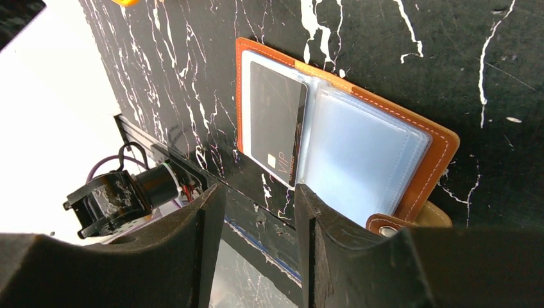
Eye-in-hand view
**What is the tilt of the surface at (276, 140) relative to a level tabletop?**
Approximately 0 degrees

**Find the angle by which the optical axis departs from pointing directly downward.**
Approximately 56 degrees

